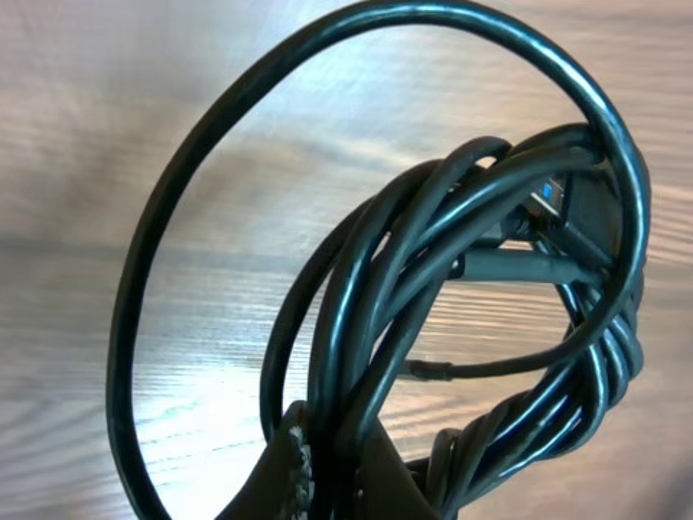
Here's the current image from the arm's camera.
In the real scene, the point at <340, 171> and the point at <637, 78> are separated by 7.9 inches, point to point.
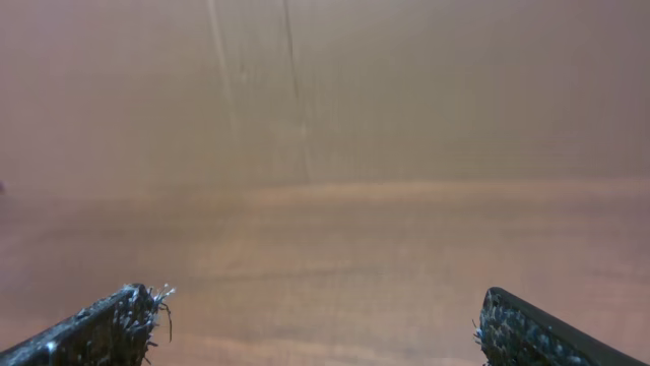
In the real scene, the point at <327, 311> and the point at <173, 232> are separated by 12.8 inches, point to point.
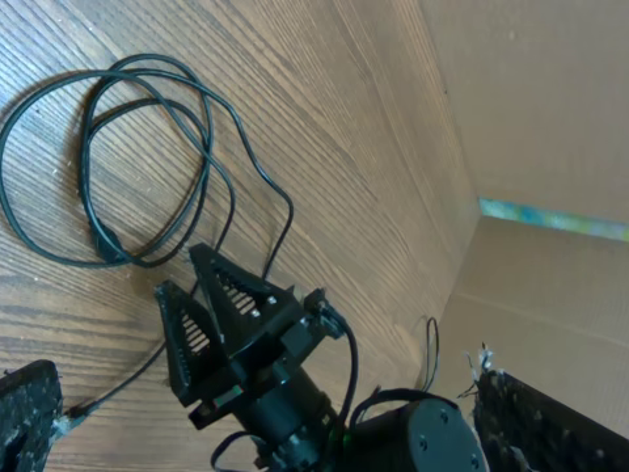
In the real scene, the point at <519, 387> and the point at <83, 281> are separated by 11.6 inches, point to point.
